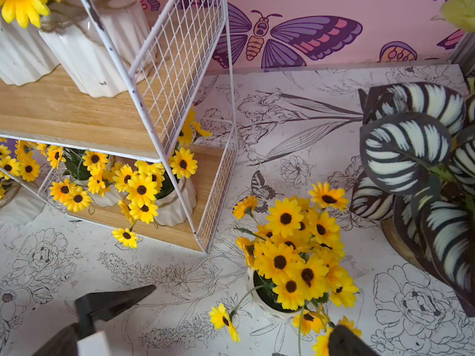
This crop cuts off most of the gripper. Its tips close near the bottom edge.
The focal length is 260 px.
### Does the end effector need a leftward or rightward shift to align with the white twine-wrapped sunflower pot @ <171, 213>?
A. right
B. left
B

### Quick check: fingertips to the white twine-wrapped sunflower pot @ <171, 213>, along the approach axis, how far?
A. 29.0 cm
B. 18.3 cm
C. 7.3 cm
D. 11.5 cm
A

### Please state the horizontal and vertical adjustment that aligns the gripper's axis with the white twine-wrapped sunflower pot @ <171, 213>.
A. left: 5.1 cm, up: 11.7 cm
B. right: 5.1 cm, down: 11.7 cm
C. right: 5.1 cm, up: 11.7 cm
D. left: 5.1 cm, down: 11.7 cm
D

